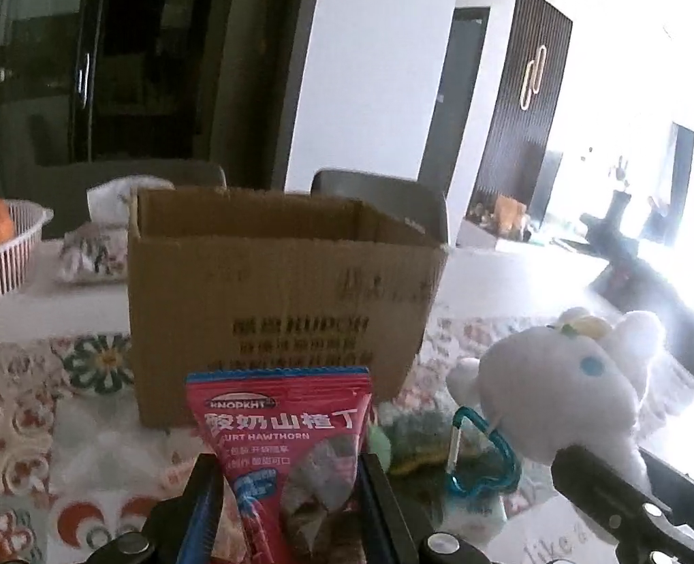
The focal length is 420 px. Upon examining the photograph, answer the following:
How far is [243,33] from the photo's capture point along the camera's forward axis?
1.44 meters

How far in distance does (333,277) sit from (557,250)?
3360 mm

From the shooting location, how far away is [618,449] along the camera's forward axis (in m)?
0.12

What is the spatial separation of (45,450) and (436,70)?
72.63 inches

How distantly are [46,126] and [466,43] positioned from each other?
297.0 cm

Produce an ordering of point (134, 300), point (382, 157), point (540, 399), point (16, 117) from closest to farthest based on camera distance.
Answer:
point (540, 399) < point (134, 300) < point (16, 117) < point (382, 157)

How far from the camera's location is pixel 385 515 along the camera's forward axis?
83mm

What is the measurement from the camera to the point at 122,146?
1.41 m

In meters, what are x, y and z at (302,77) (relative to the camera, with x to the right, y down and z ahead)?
(-0.135, -0.762, 1.412)

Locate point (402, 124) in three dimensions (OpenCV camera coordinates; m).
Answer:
(0.246, -0.669, 1.684)

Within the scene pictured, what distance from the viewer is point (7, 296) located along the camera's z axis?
39.1 cm

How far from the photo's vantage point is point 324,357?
32.0 centimetres

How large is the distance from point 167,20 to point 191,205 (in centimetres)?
142.0

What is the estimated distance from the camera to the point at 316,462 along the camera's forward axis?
100 mm

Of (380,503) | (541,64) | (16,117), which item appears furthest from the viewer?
(541,64)

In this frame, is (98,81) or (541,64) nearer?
(98,81)

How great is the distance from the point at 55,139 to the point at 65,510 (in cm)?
147.7

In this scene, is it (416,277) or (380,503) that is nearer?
(380,503)

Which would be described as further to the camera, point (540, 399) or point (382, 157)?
point (382, 157)

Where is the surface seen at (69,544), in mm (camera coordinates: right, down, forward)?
(-170, 157, 177)

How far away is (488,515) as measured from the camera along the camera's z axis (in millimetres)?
254

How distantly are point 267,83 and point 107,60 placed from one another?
2.109ft

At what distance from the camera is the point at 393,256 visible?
302 mm
